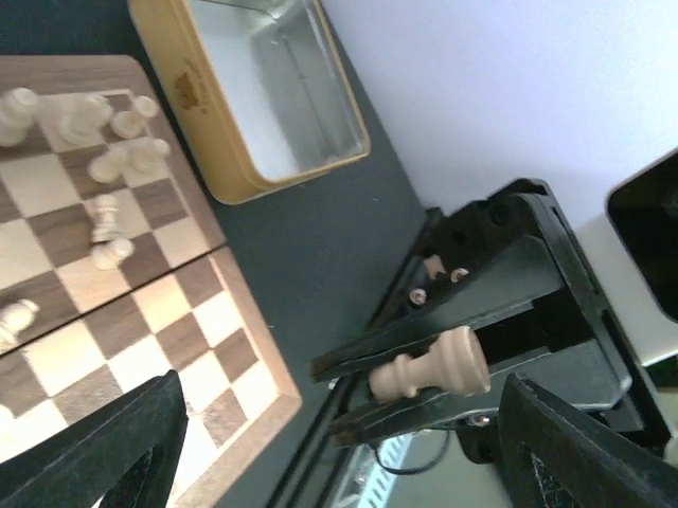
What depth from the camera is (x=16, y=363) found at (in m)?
0.199

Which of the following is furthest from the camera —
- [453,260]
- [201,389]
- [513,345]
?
[201,389]

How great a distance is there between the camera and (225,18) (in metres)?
0.393

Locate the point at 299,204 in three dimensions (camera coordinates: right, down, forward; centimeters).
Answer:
(-4.3, -5.3, 42.4)

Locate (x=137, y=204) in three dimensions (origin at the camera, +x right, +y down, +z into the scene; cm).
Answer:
(-13.0, -3.3, 26.3)

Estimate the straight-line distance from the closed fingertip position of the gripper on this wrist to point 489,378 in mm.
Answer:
40

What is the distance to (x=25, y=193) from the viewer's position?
0.712ft

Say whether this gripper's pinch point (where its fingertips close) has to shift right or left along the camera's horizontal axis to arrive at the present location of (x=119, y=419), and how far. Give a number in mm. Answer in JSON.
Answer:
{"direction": "left", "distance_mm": 38}

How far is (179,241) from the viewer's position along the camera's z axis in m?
0.281

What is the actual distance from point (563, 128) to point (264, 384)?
0.507 m

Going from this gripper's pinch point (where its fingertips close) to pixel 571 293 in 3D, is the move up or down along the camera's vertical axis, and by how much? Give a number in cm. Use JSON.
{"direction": "up", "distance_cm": 2.2}

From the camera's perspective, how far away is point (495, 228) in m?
0.145

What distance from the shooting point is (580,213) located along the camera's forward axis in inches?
23.76

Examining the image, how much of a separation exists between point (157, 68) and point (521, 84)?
451 millimetres

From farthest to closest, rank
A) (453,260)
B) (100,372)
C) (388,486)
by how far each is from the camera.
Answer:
(388,486) → (100,372) → (453,260)

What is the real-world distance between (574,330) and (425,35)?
1.785 ft

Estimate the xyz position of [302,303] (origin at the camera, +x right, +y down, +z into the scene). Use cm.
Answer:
(-3.7, 4.4, 39.7)

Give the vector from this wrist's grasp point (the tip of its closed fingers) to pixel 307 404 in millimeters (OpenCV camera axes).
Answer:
(-31, 101, 279)

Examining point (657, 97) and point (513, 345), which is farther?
point (657, 97)

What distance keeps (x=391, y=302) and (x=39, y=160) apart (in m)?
0.386

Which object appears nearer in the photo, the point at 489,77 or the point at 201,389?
the point at 201,389

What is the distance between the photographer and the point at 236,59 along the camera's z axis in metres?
0.398

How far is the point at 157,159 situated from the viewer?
0.858ft

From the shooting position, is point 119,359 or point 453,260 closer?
point 453,260

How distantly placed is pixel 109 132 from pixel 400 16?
453mm

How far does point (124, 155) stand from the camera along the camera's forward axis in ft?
0.841

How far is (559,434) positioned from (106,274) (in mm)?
244
